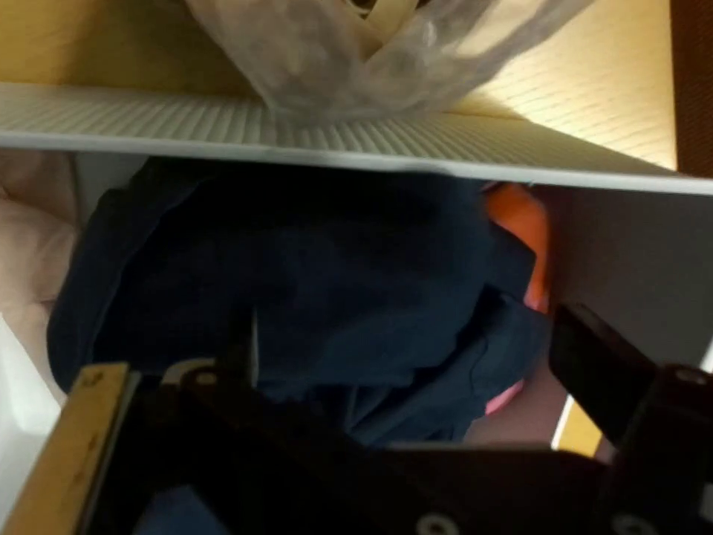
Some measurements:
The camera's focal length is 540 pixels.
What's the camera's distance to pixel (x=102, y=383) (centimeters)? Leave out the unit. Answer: 10.5
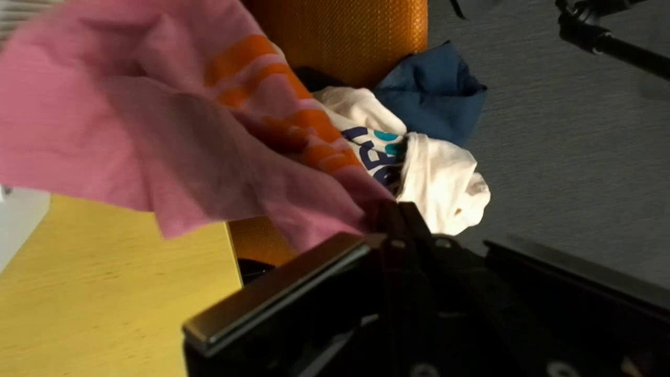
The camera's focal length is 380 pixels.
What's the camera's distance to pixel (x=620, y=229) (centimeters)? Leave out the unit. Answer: 176.3
